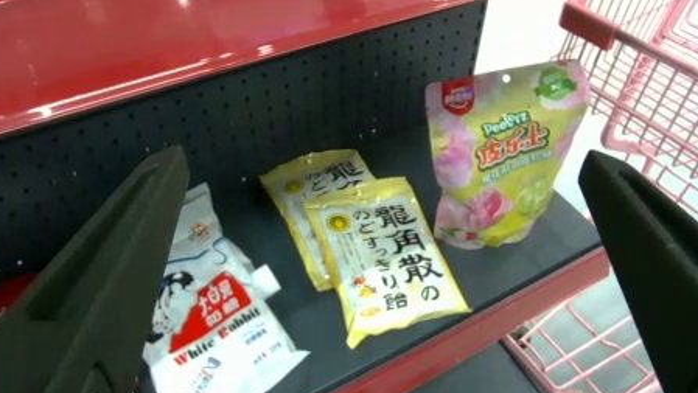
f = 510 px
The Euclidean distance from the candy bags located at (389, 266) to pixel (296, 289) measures 4.0 inches.
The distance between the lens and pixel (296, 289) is 21.5 inches.
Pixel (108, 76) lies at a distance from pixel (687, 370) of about 6.7 inches.
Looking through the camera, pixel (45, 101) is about 6.3 inches away.
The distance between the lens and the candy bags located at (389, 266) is 21.2 inches.
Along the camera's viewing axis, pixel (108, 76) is 6.5 inches out.
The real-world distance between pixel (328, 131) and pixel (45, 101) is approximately 20.3 inches.
